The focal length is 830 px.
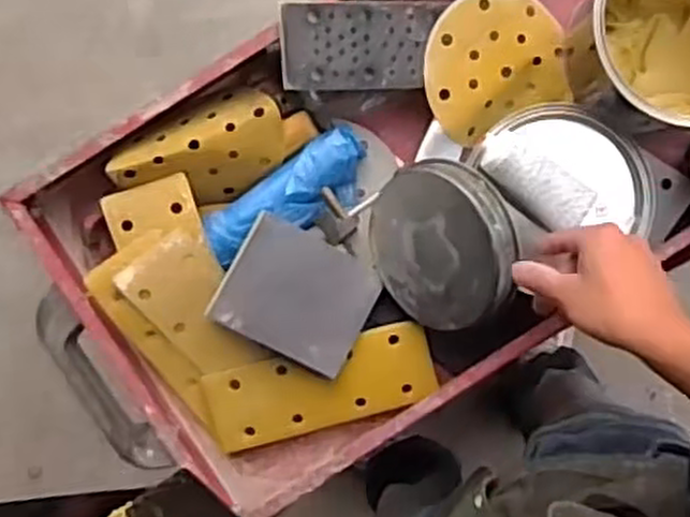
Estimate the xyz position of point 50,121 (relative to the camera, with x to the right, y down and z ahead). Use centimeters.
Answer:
(-49.3, -23.3, 147.3)

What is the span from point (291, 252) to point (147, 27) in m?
0.881

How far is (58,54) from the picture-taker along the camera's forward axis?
4.771 feet

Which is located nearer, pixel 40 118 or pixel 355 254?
pixel 355 254

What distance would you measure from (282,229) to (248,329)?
86 mm

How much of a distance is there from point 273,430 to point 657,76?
0.454 meters

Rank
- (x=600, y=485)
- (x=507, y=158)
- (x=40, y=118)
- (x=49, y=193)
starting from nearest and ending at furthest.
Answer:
(x=600, y=485)
(x=507, y=158)
(x=49, y=193)
(x=40, y=118)

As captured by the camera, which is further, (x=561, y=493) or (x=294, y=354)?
(x=294, y=354)

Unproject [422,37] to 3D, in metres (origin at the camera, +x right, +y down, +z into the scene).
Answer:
(0.065, -0.185, 0.683)

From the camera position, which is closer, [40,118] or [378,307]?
[378,307]

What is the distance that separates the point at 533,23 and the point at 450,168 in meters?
0.169

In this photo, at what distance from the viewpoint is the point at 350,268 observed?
2.294 feet

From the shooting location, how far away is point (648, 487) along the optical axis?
0.478 m

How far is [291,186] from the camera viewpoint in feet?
2.312

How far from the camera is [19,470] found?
4.732ft

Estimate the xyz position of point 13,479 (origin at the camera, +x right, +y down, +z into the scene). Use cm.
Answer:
(-53.9, 36.4, 144.8)

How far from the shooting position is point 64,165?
0.701 meters

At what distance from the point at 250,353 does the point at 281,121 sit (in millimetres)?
199

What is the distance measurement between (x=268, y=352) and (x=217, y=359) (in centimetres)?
4.6

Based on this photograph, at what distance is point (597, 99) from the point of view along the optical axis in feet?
2.281

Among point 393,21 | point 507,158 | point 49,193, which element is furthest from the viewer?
point 49,193

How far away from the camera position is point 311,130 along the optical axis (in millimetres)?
708

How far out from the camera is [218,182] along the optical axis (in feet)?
2.365
